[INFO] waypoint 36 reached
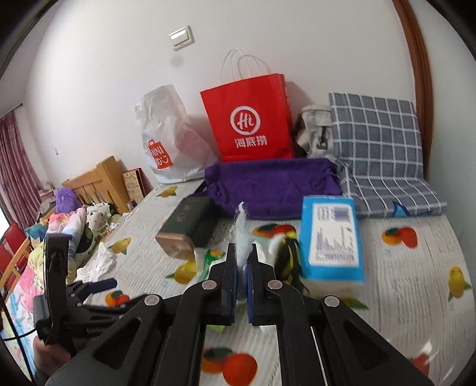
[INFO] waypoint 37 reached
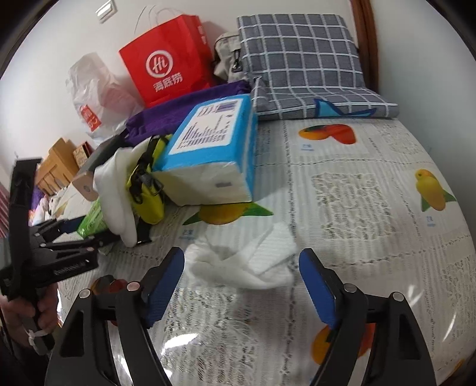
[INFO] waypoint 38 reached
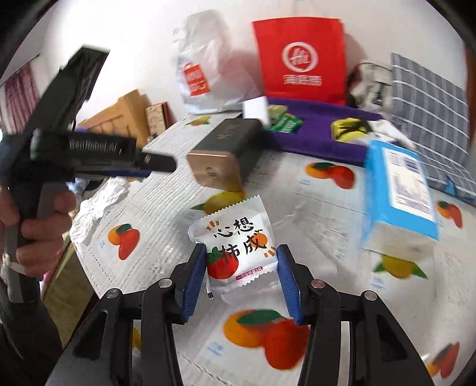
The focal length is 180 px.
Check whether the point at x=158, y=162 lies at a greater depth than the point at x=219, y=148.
no
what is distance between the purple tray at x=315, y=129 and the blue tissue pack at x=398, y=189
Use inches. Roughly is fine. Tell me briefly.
It comes to 10 inches.
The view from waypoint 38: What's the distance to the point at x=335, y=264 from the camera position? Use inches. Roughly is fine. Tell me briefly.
7 inches.
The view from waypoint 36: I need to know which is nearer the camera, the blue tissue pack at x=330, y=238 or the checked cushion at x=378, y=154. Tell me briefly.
The closer one is the blue tissue pack.
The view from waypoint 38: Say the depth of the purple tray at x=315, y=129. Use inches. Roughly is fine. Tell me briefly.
It's about 14 inches away.
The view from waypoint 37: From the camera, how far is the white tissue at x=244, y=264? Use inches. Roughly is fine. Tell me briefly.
I'd estimate 5 inches.
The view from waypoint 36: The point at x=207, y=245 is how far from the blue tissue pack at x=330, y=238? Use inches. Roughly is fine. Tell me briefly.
About 9 inches apart.
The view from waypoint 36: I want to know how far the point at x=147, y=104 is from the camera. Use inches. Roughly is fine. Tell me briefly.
That's 17 inches.
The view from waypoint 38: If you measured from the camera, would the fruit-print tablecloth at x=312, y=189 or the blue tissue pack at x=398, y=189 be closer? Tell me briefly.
The blue tissue pack is nearer the lens.
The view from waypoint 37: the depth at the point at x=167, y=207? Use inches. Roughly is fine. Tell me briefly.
Depth: 8 inches.
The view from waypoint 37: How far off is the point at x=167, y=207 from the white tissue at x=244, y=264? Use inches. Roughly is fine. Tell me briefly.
That's roughly 5 inches.
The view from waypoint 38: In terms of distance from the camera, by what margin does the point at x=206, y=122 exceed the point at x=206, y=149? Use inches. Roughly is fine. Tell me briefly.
Around 9 inches deeper.
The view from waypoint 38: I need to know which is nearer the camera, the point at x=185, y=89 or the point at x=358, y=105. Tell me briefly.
Closer: the point at x=358, y=105
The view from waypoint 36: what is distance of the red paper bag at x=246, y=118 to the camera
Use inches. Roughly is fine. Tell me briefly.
19 inches, roughly.
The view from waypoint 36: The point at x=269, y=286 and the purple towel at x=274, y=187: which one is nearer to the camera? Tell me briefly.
The point at x=269, y=286, it seems.
